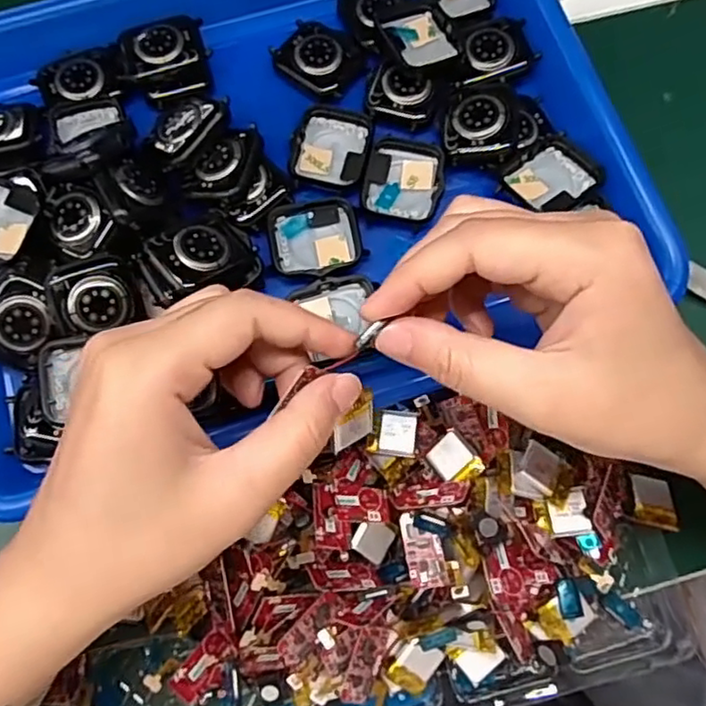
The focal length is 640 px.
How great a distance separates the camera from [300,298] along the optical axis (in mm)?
294

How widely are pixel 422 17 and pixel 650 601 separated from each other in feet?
0.983

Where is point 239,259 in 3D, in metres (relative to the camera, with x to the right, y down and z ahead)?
(-0.051, -0.043, 0.282)

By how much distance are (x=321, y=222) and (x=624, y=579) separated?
21.2 cm

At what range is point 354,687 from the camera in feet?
0.830

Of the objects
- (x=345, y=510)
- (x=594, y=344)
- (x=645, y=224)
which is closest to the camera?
(x=594, y=344)

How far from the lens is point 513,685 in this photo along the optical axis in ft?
0.885

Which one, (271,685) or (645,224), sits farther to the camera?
(645,224)

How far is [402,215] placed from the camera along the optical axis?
308mm

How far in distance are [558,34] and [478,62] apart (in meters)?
0.041

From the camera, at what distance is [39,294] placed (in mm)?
269

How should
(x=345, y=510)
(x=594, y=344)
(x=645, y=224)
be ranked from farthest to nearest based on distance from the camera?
(x=645, y=224), (x=345, y=510), (x=594, y=344)

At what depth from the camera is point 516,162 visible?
0.309 m

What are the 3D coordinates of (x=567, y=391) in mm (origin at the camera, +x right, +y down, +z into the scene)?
(65, 11, 201)

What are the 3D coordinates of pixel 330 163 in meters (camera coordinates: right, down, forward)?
(-0.012, -0.096, 0.317)

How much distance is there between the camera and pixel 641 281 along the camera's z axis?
192 millimetres

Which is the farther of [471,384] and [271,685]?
[271,685]

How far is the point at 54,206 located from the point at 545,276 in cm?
21.2

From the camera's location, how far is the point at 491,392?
0.672 ft

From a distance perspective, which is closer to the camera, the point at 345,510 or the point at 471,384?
the point at 471,384

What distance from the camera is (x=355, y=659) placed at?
0.253m

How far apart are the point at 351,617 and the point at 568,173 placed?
0.222m

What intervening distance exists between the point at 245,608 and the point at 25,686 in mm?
78
